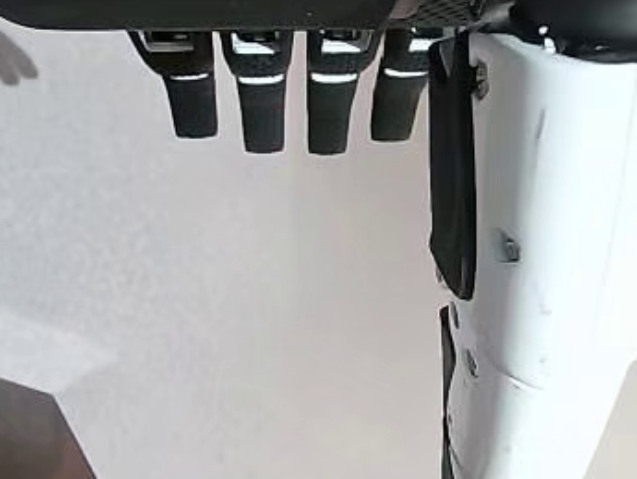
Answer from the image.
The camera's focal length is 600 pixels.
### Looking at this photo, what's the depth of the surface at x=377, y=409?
1220 mm

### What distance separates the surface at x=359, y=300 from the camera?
1102 mm

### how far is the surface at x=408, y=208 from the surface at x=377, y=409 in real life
403 mm

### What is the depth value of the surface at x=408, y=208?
1154 mm

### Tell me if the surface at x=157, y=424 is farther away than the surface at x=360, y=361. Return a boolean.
False

